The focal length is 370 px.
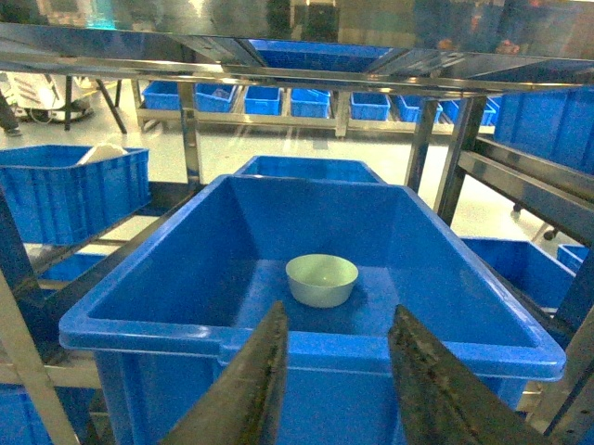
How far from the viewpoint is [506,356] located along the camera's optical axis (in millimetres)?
244

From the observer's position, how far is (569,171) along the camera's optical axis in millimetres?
655

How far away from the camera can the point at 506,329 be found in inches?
11.88

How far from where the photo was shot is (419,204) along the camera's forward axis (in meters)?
0.590

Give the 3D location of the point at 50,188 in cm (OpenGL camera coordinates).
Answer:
(-49.1, 8.5, -71.6)

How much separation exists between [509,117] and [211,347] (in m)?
1.007

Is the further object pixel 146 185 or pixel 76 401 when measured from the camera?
pixel 146 185

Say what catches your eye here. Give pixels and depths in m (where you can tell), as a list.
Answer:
- big blue crate (140, 328): 0.249 m
- green bowl (322, 281)

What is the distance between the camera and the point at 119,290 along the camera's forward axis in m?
0.297

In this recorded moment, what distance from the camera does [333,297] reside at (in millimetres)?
568

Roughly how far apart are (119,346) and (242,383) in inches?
8.38

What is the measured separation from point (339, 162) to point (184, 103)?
1.468 ft

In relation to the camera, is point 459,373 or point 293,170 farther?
point 293,170

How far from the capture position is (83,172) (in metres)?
0.769

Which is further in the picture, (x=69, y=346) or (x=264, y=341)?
(x=69, y=346)

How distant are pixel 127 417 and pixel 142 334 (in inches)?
3.56

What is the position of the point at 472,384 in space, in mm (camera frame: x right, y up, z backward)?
(31, -29, -70)

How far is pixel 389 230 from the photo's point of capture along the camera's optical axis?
707mm
